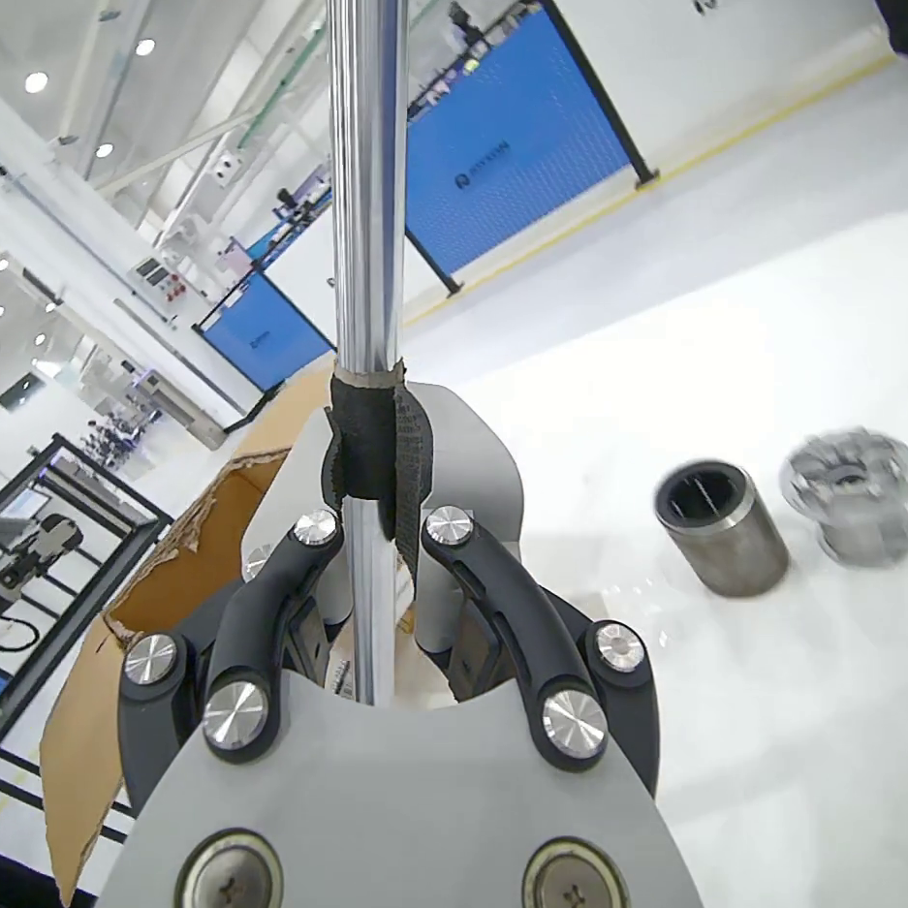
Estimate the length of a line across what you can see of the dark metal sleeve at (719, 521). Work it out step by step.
Real size ≈ 8.4 cm
Edges: (684, 467), (765, 592)
Apparent size = √((765 − 684)² + (592 − 467)²) = 149 px
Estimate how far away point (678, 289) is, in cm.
173.8
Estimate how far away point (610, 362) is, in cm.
50.8
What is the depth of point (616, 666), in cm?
6.8
